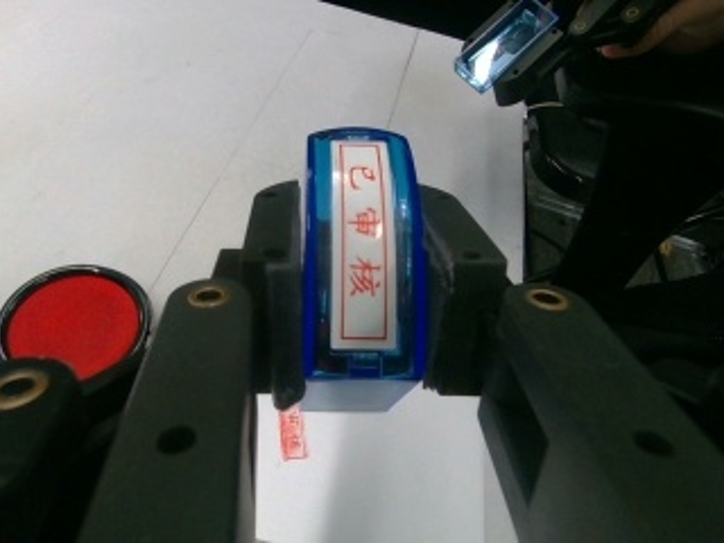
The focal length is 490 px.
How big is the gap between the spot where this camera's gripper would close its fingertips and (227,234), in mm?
186

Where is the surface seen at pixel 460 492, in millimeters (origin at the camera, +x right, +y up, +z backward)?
(43, -99, -223)

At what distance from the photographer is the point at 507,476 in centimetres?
7.9

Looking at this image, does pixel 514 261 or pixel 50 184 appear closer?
pixel 50 184

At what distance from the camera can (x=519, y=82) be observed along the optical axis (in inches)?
10.23

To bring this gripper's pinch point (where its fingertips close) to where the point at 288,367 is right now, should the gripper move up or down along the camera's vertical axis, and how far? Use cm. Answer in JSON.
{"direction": "down", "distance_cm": 2.3}

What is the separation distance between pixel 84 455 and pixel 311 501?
16.2 centimetres

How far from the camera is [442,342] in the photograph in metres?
0.092

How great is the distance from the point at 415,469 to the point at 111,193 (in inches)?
8.82

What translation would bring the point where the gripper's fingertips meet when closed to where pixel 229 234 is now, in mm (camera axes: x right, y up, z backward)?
(-71, 17, -171)

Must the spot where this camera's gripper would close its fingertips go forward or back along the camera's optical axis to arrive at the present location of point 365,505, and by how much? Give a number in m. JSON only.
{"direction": "forward", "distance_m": 0.102}

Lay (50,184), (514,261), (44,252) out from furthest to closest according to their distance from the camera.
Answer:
(514,261)
(50,184)
(44,252)

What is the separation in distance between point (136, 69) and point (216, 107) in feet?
0.233

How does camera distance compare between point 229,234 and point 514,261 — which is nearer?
point 229,234

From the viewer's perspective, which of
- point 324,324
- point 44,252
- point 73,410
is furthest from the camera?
point 44,252

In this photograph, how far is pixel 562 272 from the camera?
0.491 m

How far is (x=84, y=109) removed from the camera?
31.2 cm

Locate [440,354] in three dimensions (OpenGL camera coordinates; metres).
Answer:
(0.014, -0.015, -0.093)

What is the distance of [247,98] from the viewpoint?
14.08 inches

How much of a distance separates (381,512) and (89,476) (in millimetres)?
172

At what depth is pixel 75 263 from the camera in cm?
24.3

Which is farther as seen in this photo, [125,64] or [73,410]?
[125,64]

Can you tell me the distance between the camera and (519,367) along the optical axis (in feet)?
0.246

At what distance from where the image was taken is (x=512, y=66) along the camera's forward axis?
0.258 metres

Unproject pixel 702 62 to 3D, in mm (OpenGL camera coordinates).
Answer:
(205, 127, -316)

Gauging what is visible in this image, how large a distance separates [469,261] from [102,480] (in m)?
0.064

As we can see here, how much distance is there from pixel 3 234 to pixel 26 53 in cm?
17.4
